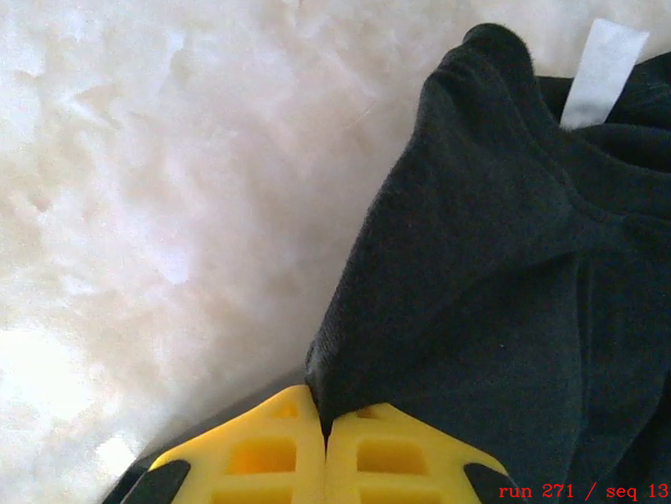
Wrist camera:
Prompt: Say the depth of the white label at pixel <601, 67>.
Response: 20.2 centimeters.

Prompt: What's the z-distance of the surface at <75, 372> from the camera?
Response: 16.3 centimeters.

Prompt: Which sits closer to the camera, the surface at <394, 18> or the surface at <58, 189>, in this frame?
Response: The surface at <58, 189>.

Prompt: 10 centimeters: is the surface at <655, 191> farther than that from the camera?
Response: Yes.

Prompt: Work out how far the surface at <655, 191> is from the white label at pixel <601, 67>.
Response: 6.6 centimeters.

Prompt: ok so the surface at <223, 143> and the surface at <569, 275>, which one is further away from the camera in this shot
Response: The surface at <569, 275>.

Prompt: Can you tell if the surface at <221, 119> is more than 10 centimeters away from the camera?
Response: Yes.

